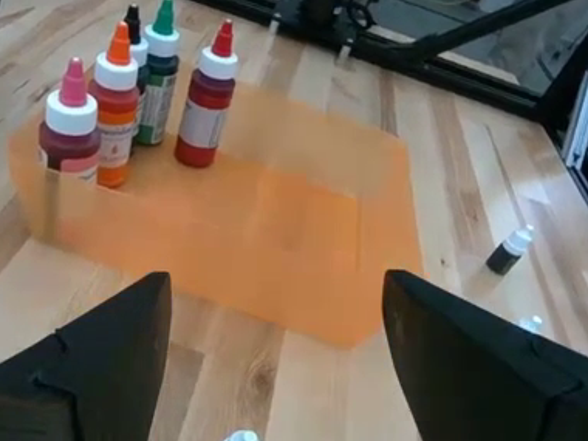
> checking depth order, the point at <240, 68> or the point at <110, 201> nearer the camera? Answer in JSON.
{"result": "point at <110, 201>"}
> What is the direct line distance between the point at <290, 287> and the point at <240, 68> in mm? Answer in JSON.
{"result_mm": 371}
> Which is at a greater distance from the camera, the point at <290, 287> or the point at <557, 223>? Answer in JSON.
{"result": "point at <557, 223>"}
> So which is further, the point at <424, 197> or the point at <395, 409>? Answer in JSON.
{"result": "point at <424, 197>"}
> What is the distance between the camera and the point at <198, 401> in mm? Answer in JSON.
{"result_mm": 266}
